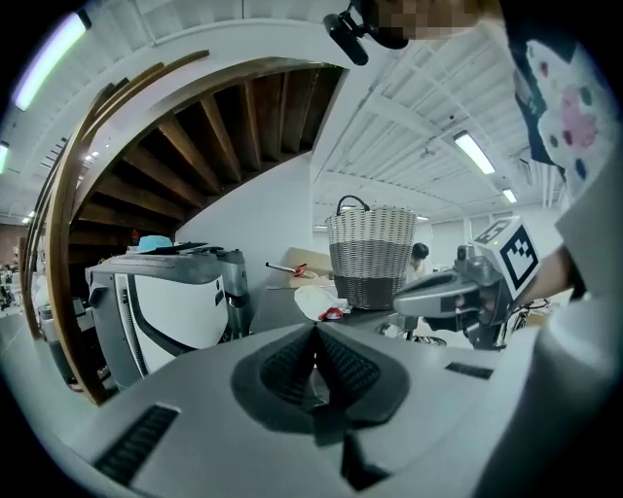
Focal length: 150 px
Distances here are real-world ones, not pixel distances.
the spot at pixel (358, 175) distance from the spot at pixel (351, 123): 167cm
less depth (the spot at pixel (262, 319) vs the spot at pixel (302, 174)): the spot at pixel (262, 319)
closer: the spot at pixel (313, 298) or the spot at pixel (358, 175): the spot at pixel (313, 298)
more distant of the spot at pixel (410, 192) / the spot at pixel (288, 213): the spot at pixel (410, 192)
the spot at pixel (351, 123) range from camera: 126cm
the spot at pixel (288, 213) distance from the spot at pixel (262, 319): 158cm
